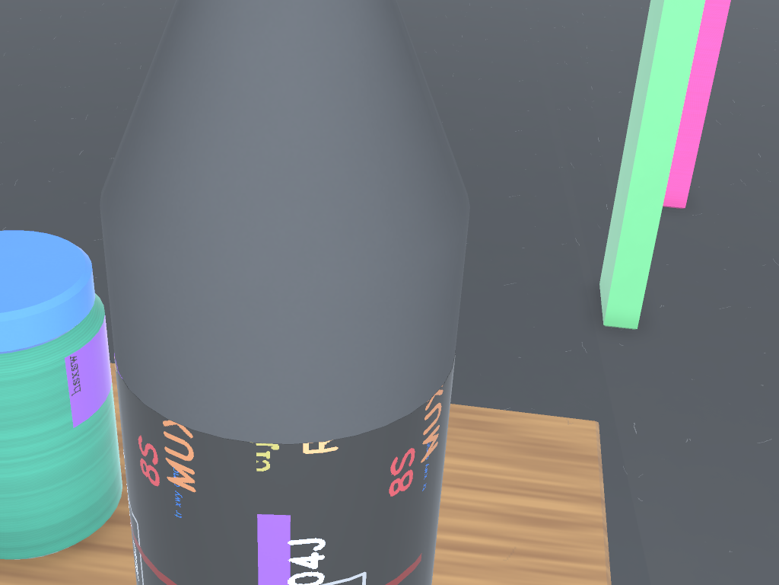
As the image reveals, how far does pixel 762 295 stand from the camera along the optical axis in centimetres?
181.4

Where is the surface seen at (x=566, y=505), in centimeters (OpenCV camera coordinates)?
(7.1, 8.5, 41.2)

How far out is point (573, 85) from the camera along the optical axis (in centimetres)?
274.4

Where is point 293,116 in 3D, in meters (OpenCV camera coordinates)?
(-0.017, -0.030, 0.179)

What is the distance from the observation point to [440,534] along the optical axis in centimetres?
39.4

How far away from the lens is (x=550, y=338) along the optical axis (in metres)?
1.657

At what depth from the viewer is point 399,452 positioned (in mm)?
214

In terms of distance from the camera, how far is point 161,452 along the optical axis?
21.2 cm

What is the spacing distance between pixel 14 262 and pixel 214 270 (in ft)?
0.622

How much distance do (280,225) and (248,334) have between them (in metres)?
0.022

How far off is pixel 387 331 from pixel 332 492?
3.8cm

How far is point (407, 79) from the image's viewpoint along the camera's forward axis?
191 mm

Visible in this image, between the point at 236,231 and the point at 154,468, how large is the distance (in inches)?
2.47

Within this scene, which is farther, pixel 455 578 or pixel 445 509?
pixel 445 509

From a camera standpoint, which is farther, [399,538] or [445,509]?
[445,509]

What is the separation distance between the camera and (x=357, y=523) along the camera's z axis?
0.216 m

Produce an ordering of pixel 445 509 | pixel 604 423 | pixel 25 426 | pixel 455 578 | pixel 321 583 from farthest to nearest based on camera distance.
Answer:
pixel 604 423
pixel 445 509
pixel 455 578
pixel 25 426
pixel 321 583

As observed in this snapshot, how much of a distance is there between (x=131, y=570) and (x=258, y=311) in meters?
0.220

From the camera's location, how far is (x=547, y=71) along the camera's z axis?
2.838m

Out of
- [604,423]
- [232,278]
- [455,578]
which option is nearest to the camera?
[232,278]

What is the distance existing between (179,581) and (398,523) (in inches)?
1.97

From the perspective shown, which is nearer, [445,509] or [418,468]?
[418,468]

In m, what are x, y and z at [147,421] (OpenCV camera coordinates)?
(-0.050, 0.026, 0.211)
